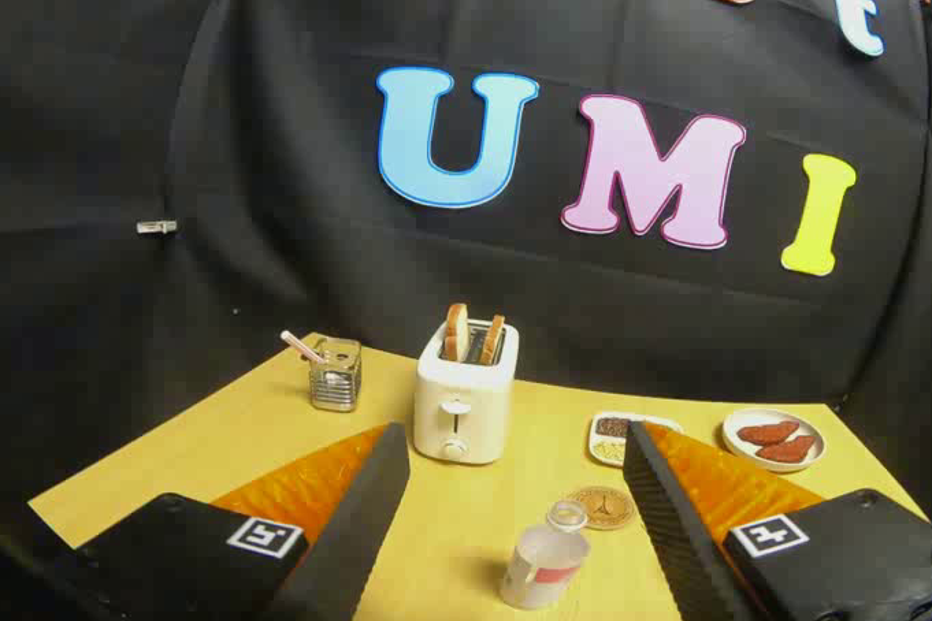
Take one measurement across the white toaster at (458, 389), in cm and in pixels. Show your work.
Real size: about 11.2 cm
Endpoints: (416, 385), (509, 396)
Size in the image = sqrt((509 - 416)^2 + (396 - 385)^2) = 94 px
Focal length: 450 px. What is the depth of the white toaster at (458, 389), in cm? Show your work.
Distance from the camera = focal length * real size / size in the image = 450 * 11.2 / 94 = 53.6 cm
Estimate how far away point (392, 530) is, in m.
0.377
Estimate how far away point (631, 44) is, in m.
0.819
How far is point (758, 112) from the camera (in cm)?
83.6
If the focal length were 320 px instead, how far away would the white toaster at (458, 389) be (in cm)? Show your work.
Distance from the camera = focal length * real size / size in the image = 320 * 11.2 / 94 = 38.1 cm
